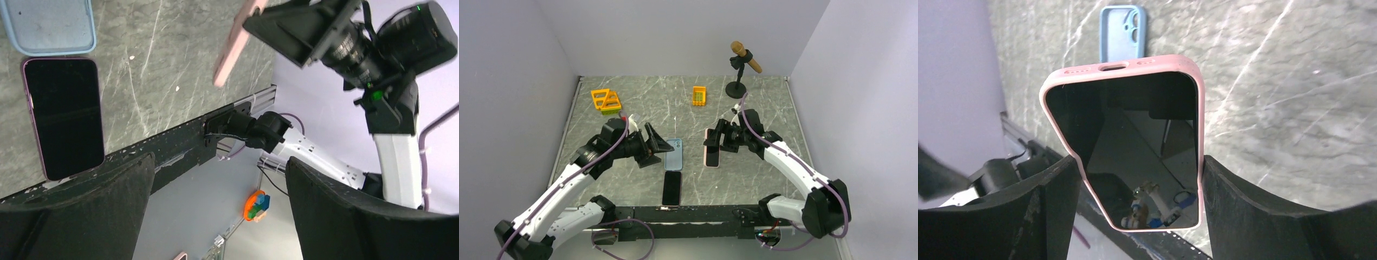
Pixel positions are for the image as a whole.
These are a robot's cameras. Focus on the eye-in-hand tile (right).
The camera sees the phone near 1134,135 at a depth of 122 millimeters.
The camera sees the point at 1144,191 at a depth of 150 millimeters.
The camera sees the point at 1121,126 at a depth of 119 millimeters.
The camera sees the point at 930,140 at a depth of 612 millimeters.
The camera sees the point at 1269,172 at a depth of 230 millimeters.
